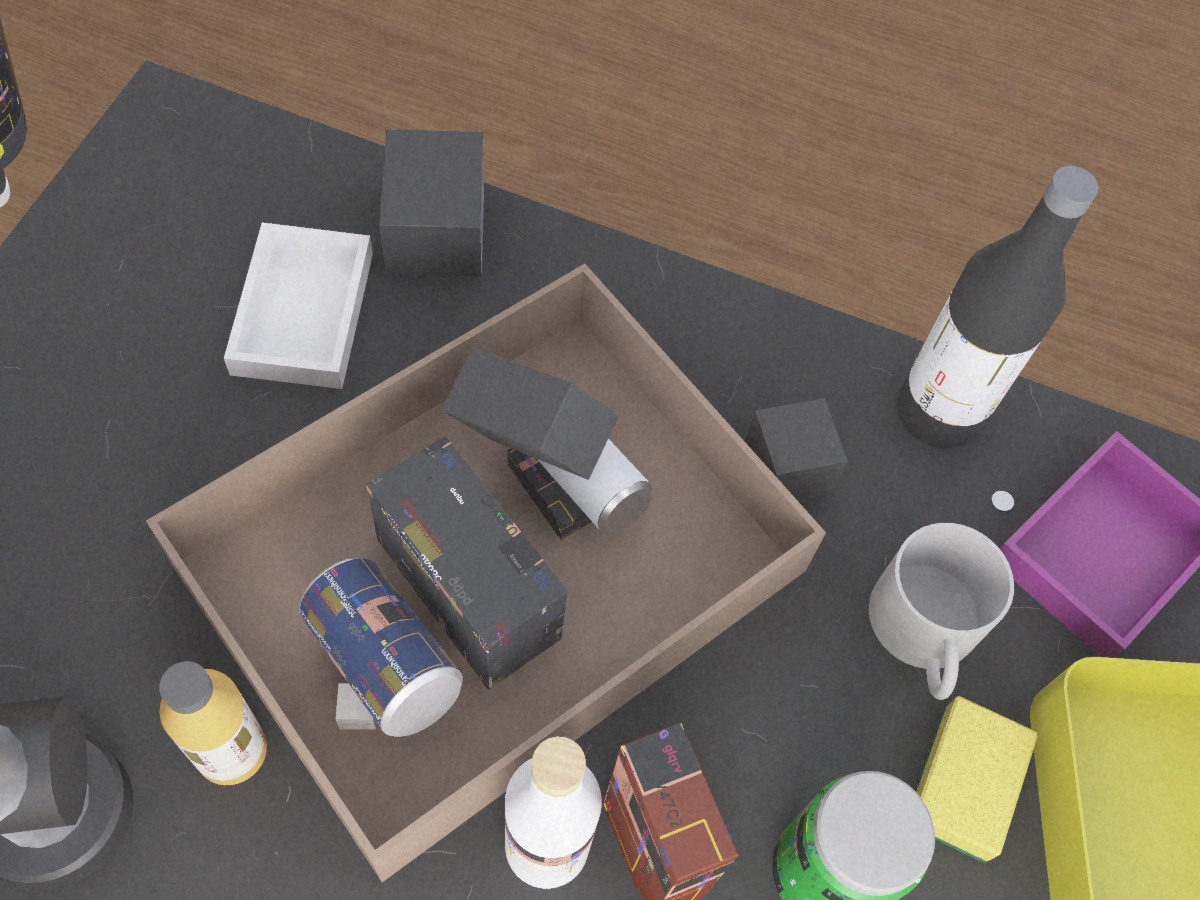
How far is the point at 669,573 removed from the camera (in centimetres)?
102.7

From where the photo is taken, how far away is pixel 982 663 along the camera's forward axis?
1012mm

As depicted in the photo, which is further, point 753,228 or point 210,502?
point 753,228

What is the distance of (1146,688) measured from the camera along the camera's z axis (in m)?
0.997

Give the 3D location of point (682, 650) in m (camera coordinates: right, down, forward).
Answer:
(0.061, 0.149, 0.964)

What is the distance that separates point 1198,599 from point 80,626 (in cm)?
87.9

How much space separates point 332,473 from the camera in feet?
3.440

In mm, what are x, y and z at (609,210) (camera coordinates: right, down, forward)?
(17, -423, 2290)

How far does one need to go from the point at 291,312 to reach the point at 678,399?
1.131ft

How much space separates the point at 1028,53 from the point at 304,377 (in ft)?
6.398

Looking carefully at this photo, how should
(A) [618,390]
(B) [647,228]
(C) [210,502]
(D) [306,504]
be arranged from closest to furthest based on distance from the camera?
(C) [210,502]
(D) [306,504]
(A) [618,390]
(B) [647,228]

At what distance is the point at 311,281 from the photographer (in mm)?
1133

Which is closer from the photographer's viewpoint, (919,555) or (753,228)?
(919,555)

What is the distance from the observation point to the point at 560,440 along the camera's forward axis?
0.933 meters

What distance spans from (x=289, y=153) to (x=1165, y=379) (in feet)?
5.260

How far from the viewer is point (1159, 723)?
99.5cm

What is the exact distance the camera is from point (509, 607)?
90.1cm
